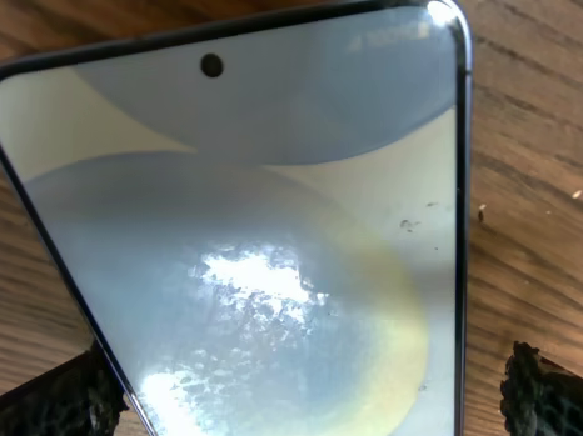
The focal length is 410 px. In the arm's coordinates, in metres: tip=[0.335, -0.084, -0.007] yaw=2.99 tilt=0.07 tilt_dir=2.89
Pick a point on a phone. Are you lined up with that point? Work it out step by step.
Phone: pixel (233, 155)
Spot straight below the gripper: (314, 369)
Offset right in the picture ≈ -0.014 m
Offset up in the picture ≈ 0.052 m
Picture right, in the arm's axes = (cos(yaw), sin(yaw)) = (cos(2.99), sin(2.99)) = (-0.989, 0.151)
Picture up, in the arm's axes = (-sin(yaw), cos(yaw)) = (-0.151, -0.989)
Move = offset right * picture right + offset up * picture up = -0.014 * (-0.989, 0.151) + 0.052 * (-0.151, -0.989) = (0.006, -0.054) m
Goal = tip + move = (0.335, -0.084) + (0.006, -0.054) = (0.341, -0.138) m
Length of the move = sqrt(0.006^2 + (-0.054)^2) = 0.054 m
Lined up (within 0.02 m)? 0.054 >= 0.02, so no
